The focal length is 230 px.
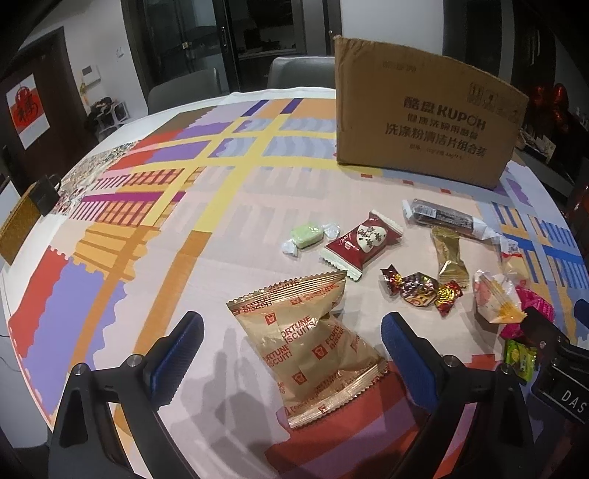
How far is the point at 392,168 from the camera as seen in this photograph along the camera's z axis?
0.779 feet

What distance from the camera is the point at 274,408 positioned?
110 mm

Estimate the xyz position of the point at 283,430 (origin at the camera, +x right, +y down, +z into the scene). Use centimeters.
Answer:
(-0.5, 10.4, 10.1)

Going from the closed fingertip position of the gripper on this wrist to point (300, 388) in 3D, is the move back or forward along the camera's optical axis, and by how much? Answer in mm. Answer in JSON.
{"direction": "back", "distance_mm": 32}

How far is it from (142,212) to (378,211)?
271 millimetres

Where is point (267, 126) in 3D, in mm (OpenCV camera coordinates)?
(-42, -212, 346)

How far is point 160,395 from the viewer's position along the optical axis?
0.060 metres

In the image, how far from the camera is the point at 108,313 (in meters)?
0.154

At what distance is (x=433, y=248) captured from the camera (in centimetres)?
16.8

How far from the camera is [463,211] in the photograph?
192 millimetres

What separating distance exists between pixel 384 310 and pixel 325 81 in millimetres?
677

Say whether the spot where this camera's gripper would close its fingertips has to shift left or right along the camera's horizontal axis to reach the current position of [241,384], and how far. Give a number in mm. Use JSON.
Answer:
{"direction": "left", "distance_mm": 31}

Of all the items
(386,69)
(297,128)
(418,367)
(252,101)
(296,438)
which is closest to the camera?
(418,367)

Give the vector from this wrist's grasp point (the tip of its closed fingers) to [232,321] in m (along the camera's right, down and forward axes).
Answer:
(-0.041, 0.014, 0.017)

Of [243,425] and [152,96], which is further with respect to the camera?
[152,96]

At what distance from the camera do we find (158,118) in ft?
1.906

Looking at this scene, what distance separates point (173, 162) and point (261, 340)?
0.325 metres

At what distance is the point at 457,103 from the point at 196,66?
1.799 m

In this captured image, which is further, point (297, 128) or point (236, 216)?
point (297, 128)

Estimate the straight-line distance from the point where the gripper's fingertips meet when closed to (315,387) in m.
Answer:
0.048

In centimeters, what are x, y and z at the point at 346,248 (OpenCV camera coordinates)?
(3.9, -0.1, 15.9)

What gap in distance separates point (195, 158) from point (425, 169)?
320 mm

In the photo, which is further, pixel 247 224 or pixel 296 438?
pixel 247 224

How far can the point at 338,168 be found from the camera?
0.807ft

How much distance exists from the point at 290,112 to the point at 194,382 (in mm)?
456

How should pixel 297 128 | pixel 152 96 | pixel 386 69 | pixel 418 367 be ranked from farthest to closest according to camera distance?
pixel 152 96 → pixel 297 128 → pixel 386 69 → pixel 418 367

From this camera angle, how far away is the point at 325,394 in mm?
104
